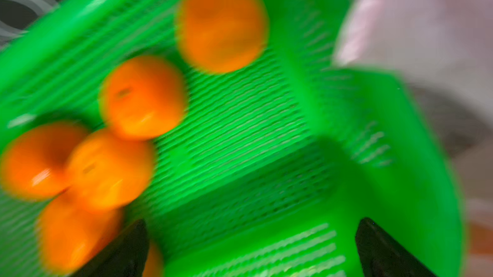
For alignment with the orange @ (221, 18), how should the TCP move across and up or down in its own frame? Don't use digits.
three centimetres to the left, eight centimetres up
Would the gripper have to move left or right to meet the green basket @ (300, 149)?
right
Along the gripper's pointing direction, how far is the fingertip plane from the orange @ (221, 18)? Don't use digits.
eleven centimetres
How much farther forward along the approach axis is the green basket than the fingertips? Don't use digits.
eleven centimetres
